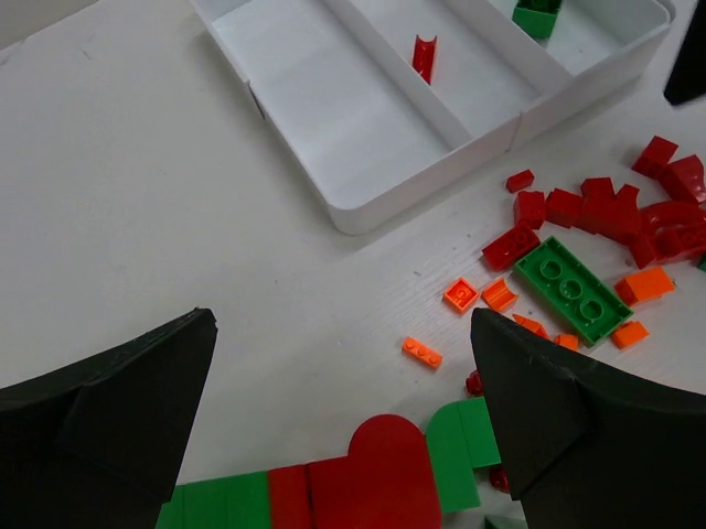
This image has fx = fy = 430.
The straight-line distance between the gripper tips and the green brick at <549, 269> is 16.8 centimeters.
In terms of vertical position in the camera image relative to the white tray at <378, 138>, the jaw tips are further down.
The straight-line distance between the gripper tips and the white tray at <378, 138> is 20.5 centimeters.
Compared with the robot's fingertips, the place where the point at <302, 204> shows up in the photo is higher.
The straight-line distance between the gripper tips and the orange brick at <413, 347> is 11.6 centimeters.
